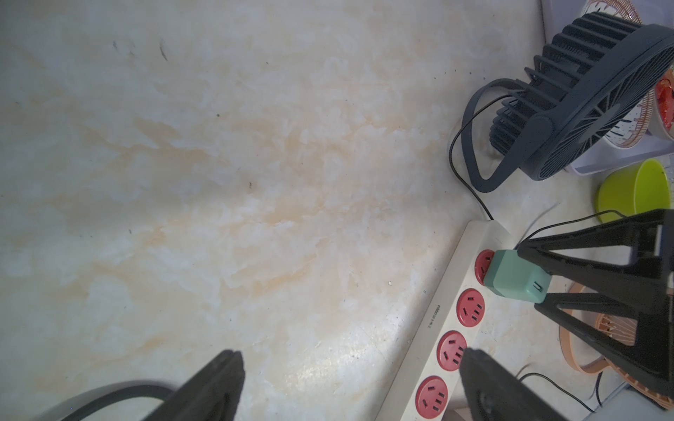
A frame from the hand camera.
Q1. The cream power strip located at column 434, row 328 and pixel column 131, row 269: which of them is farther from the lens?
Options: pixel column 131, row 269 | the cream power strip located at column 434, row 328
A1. the cream power strip located at column 434, row 328

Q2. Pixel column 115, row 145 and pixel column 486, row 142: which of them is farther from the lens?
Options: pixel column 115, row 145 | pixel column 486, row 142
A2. pixel column 486, row 142

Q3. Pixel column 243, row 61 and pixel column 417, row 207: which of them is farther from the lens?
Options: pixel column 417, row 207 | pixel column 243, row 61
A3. pixel column 417, row 207

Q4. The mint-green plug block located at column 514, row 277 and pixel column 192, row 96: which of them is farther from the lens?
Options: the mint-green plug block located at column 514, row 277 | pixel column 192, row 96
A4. the mint-green plug block located at column 514, row 277

